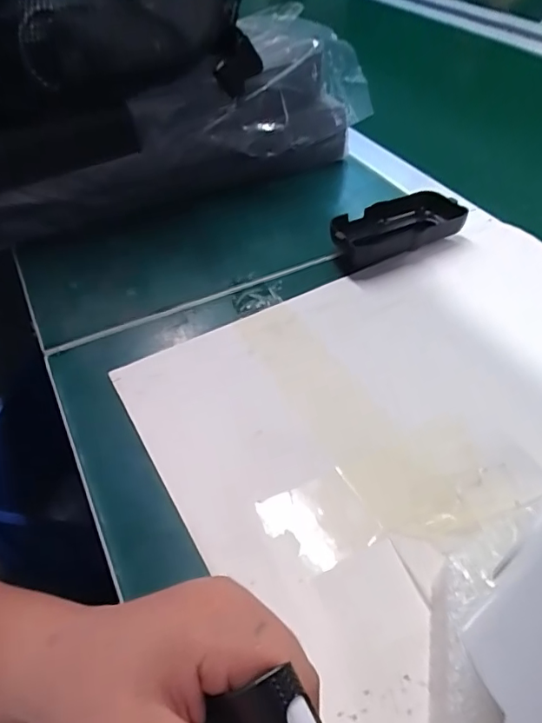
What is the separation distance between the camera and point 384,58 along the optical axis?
79.9cm

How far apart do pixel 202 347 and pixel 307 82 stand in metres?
0.289

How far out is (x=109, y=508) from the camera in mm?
266

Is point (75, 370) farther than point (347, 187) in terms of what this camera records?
No

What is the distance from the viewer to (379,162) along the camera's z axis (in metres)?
0.581

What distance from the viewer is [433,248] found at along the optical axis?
0.406 metres

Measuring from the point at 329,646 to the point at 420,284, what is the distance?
0.257m

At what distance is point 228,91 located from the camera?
0.423m

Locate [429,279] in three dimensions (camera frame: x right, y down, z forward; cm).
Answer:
(11.9, -6.2, 38.2)

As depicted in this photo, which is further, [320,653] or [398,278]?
[398,278]

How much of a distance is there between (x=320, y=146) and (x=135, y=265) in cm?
21.3

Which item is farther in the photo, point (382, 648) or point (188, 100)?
point (188, 100)

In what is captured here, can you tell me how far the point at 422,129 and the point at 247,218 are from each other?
0.629m

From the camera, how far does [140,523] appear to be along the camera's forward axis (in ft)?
0.852

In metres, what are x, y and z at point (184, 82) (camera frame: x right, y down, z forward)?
(-0.071, -0.230, 0.420)

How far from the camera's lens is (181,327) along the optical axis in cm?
36.2

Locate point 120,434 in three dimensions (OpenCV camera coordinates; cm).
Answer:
(-8.9, 4.3, 29.8)

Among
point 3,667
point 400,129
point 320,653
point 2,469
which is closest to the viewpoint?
point 3,667

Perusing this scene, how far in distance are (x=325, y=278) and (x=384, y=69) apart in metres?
0.599

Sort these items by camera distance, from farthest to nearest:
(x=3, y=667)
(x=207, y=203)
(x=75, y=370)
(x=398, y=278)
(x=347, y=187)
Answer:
(x=347, y=187) > (x=207, y=203) > (x=398, y=278) > (x=75, y=370) > (x=3, y=667)

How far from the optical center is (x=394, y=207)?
16.56 inches

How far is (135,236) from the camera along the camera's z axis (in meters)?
0.465
